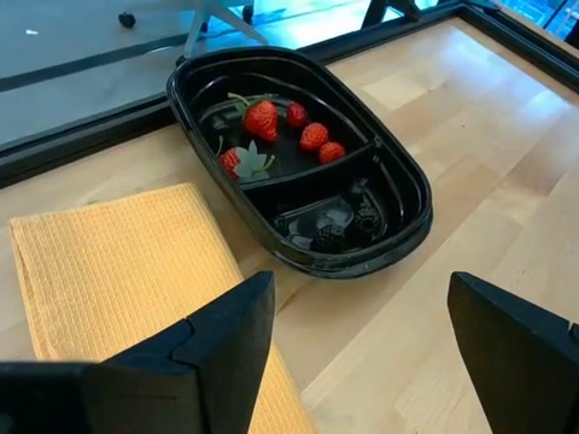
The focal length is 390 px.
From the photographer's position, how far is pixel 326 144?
0.36 metres

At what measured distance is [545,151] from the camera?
46.7 centimetres

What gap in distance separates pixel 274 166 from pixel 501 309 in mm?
275

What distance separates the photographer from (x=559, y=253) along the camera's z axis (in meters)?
0.36

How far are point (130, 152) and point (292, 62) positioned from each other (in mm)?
168

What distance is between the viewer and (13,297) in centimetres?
22.6

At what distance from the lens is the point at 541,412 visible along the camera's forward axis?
0.201 ft

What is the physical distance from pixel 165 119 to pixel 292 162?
0.11m

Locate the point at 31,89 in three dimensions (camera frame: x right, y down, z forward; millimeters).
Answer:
(-977, -484, 1554)

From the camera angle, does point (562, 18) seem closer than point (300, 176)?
No

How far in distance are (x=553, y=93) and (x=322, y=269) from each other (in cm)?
55.0

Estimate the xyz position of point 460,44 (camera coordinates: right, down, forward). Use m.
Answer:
(0.270, -0.274, 0.599)

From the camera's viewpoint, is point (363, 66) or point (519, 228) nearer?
point (519, 228)

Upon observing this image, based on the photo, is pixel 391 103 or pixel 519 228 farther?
pixel 391 103

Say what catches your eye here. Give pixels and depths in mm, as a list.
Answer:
- tan mat (122, 264): 236 mm

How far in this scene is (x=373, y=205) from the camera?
0.33 meters

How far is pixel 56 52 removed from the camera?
1715 mm

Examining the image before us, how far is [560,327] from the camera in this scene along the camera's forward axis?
2.59 inches
